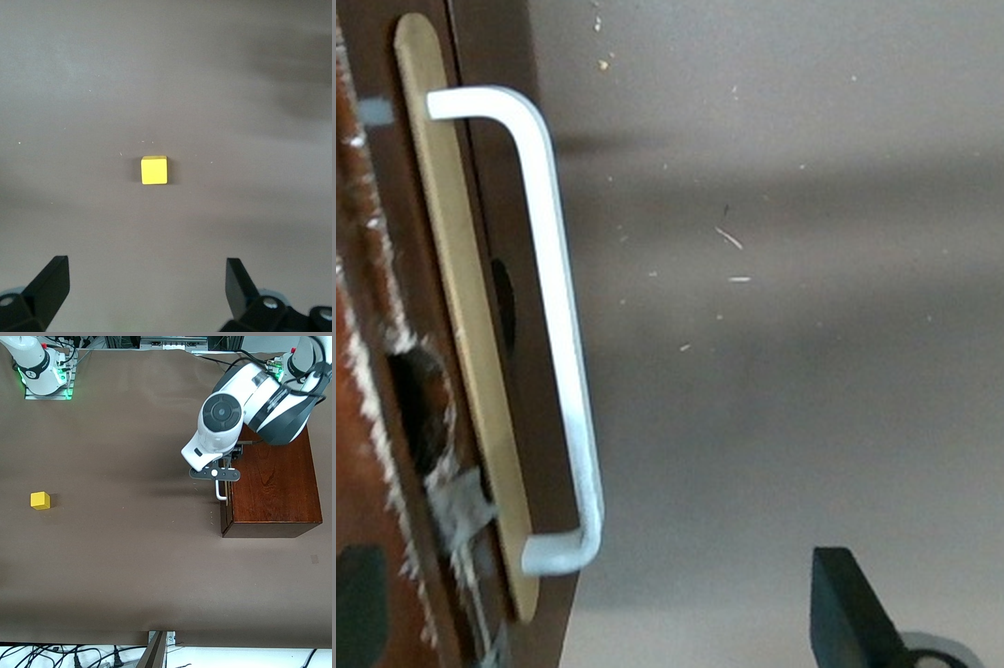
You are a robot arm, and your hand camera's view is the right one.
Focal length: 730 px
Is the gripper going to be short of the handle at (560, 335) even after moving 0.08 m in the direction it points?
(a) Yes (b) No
b
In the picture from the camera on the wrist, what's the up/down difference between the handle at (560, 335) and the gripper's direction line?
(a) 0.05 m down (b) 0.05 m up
b
